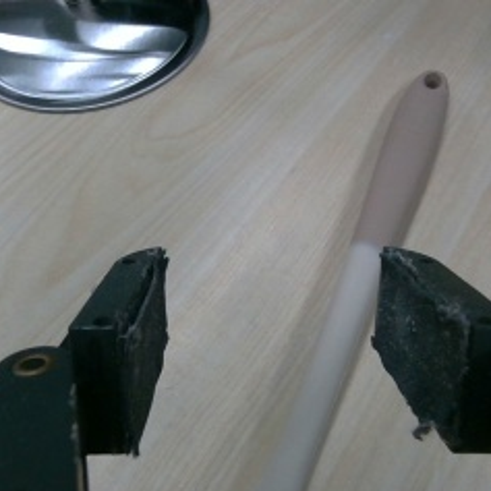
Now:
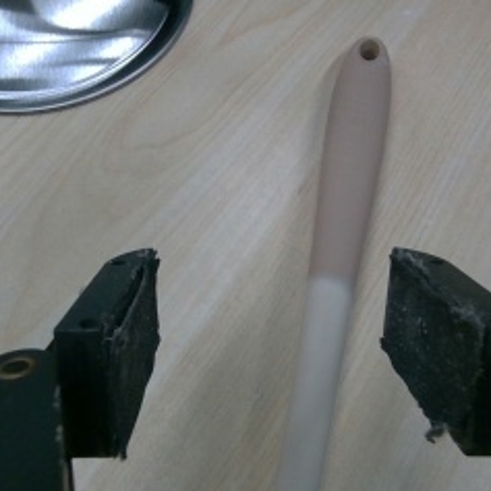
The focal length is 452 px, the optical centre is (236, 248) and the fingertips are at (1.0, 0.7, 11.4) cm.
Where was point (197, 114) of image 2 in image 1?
[209, 113]
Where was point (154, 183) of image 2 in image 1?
[173, 164]
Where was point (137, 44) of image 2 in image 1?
[159, 62]
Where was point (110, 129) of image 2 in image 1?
[138, 124]
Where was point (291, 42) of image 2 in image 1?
[288, 59]
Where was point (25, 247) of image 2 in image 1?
[66, 212]
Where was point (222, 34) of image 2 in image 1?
[232, 52]
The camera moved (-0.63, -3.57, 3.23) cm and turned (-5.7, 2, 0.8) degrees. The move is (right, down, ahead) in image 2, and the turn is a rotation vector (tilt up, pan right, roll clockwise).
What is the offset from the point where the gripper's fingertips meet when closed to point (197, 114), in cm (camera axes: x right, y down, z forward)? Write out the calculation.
Match in image 1: (209, 113)
Lens distortion: small
Corrected for the turn = (209, 113) rotated by (5.7, -2, -0.8) degrees = (190, 62)
Parallax in y = 62 − 114 = -52 px
Pixels from centre = 62 − 248 = -186 px
Depth = (focal length × move down − pixels from centre × move ahead) / parallax = (452 × (-3.57) − (-186) × 3.23) / (-52) = (-1613.64 − (-600.78)) / (-52) = -1012.86 / (-52) = 19.5 cm
Right of the camera = (x − centre x) × depth / focal length = (197 − 236) × 19.5 / 452 = -1.7 cm
Down from the camera = (y − centre y) × depth / focal length = (114 − 248) × 19.5 / 452 = -5.8 cm
Offset = (right, down, depth) − fingertips = (-1.7, -5.8, 19.5) − (1.0, 0.7, 11.4) = (-2.7, -6.5, 8.1) cm
Is that point where the fingertips would close? no
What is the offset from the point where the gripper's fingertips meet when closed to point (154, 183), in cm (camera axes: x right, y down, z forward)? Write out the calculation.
Match in image 1: (173, 164)
Lens distortion: small
Corrected for the turn = (173, 164) rotated by (5.7, -2, -0.8) degrees = (154, 117)
Parallax in y = 117 − 183 = -66 px
Pixels from centre = 117 − 248 = -131 px
Depth = (focal length × move down − pixels from centre × move ahead) / parallax = (452 × (-3.57) − (-131) × 3.23) / (-66) = (-1613.64 − (-423.13)) / (-66) = -1190.51 / (-66) = 18.0 cm
Right of the camera = (x − centre x) × depth / focal length = (154 − 236) × 18.0 / 452 = -3.3 cm
Down from the camera = (y − centre y) × depth / focal length = (183 − 248) × 18.0 / 452 = -2.6 cm
Offset = (right, down, depth) − fingertips = (-3.3, -2.6, 18.0) − (1.0, 0.7, 11.4) = (-4.3, -3.3, 6.6) cm
Is that point where the fingertips would close? no
